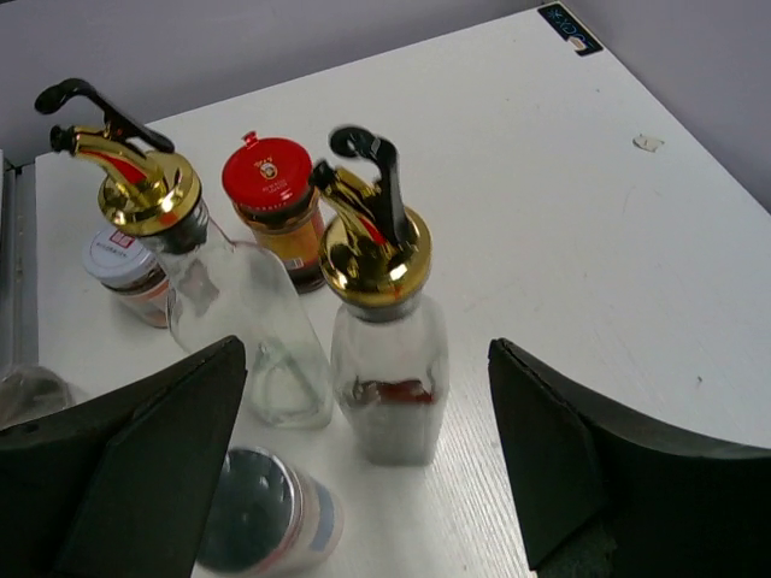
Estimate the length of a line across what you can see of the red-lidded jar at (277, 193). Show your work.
Physical size ~ 14.2 cm
Edge pixels: (247, 135), (323, 280)
Apparent size = sqrt((323 - 247)**2 + (280 - 135)**2) = 164 px
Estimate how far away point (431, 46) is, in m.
0.606
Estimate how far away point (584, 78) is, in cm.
56.0
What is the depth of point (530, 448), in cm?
10.7
